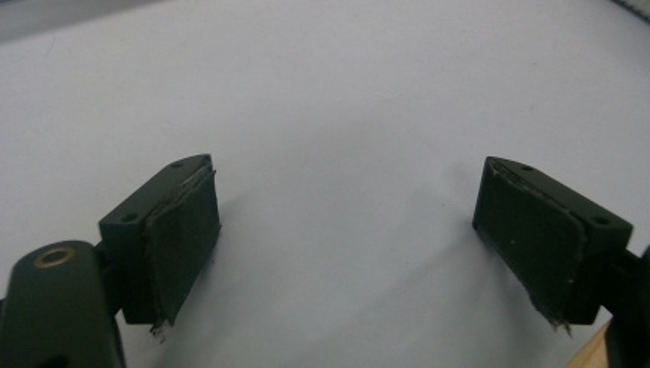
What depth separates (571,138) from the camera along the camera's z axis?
0.411ft

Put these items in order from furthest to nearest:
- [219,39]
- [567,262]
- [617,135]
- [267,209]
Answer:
[219,39] → [617,135] → [267,209] → [567,262]

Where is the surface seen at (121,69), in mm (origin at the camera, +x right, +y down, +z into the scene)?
(-88, -50, 143)

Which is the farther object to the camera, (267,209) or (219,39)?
(219,39)

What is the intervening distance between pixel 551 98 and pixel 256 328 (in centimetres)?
14.3

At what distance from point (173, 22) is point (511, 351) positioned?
19.1 cm

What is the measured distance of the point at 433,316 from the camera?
0.089 metres

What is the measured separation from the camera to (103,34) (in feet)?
0.515

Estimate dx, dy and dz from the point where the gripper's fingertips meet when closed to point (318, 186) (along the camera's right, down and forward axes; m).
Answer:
(-0.007, 0.005, 0.004)

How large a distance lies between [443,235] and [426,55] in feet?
0.295

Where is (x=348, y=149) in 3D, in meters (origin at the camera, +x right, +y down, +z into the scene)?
(0.008, -0.013, 0.120)

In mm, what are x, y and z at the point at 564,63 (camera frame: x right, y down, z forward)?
(109, -55, 151)

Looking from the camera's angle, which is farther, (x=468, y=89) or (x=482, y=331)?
(x=468, y=89)

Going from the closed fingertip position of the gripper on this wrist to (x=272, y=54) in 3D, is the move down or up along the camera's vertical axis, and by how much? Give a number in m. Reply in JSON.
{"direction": "up", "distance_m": 0.054}

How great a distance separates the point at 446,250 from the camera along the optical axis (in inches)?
3.91

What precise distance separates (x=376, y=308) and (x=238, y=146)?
7.2cm

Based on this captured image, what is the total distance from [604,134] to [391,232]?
0.317 feet

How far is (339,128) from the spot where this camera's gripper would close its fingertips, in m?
0.025

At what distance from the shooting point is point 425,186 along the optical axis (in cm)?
11.2

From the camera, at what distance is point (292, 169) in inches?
4.53

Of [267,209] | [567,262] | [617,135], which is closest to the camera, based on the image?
[567,262]

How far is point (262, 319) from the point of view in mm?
88

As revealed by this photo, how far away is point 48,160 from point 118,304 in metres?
0.087

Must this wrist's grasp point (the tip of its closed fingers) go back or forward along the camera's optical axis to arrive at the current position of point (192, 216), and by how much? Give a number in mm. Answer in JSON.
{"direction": "back", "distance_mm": 31}

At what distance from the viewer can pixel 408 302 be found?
91mm

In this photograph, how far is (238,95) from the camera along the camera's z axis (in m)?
0.135
